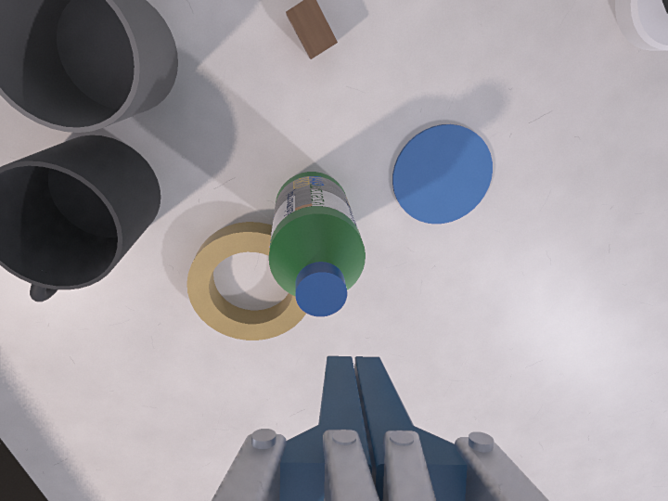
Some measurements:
<question>I'm trying to figure out if the mug seen at 84,60 or the bottle seen at 315,243 is closer to the camera. Which?</question>
<answer>bottle</answer>
<question>How far is the block seen at 311,27 away from pixel 656,476? Report lengths in mm. A rough figure will do. Digits only.</question>
<answer>733</answer>
<question>Now determine: the block seen at 311,27 or pixel 612,39, which is farther from the camera?</question>
<answer>pixel 612,39</answer>
